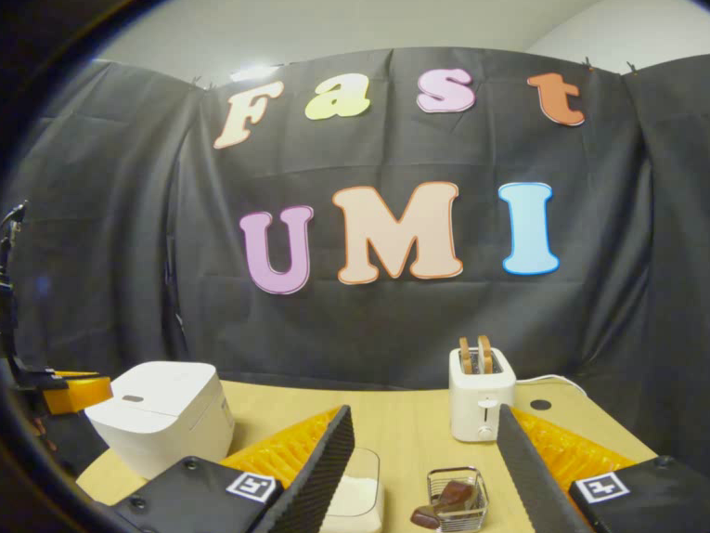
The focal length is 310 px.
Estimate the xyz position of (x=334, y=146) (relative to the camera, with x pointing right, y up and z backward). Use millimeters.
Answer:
(-87, 443, -907)

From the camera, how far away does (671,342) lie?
49.1 centimetres

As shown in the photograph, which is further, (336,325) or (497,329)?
(336,325)

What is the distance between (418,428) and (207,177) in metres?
1.194

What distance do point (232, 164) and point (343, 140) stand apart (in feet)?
1.469

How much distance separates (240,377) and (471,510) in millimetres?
959

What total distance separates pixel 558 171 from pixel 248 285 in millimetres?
1097

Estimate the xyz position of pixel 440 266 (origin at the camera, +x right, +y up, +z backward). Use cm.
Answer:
(24.2, 0.3, -82.3)

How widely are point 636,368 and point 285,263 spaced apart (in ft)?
4.158

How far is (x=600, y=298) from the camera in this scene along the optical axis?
2.216 ft

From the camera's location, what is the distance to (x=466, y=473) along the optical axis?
316 millimetres

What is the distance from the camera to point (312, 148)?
36.55 inches

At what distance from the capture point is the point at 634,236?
2.089ft

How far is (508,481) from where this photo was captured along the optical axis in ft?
1.076

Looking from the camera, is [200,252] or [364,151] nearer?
[364,151]

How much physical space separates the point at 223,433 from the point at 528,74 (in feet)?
4.891

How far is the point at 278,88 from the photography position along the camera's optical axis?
3.250ft

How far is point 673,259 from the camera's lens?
1.714 feet

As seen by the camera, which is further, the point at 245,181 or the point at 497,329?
the point at 245,181

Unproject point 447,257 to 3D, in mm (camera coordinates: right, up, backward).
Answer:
(263, 31, -817)

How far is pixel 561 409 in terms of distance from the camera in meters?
0.509
